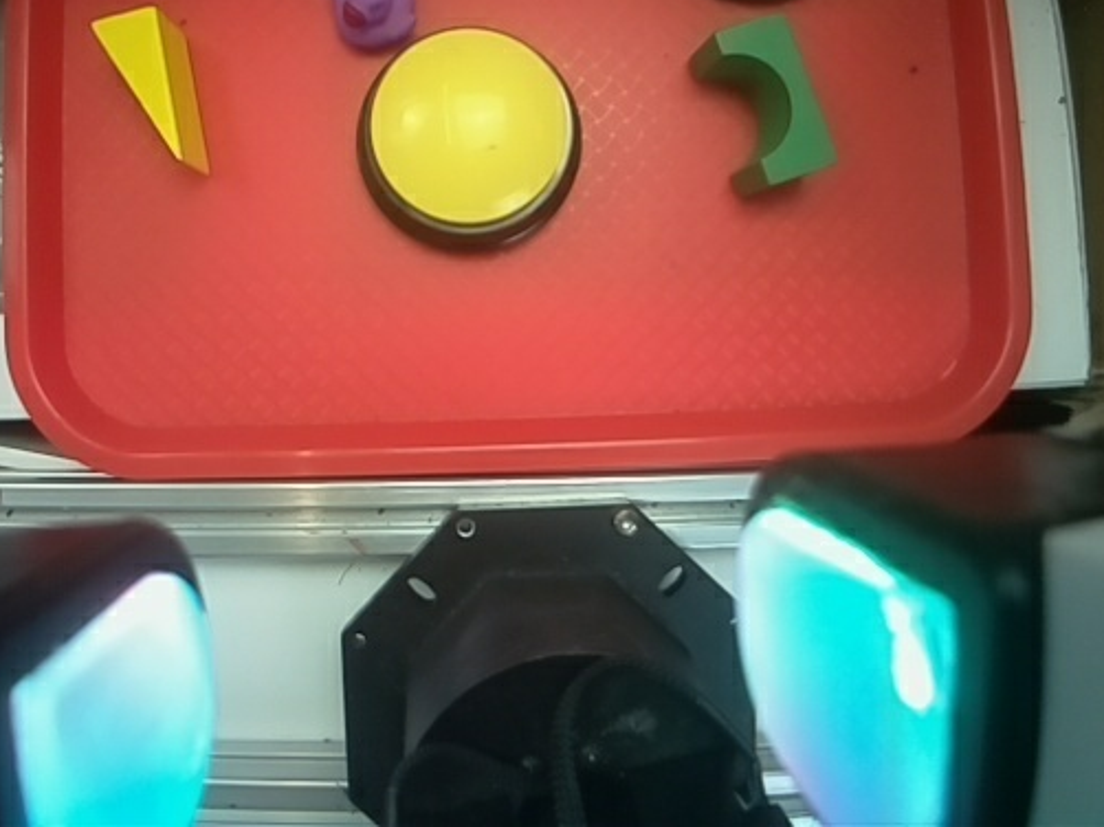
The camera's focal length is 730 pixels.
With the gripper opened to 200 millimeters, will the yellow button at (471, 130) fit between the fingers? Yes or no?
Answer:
Yes
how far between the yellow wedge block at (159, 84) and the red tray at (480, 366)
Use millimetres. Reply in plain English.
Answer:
The vector from the yellow wedge block at (159, 84) to the red tray at (480, 366) has a length of 160 millimeters.
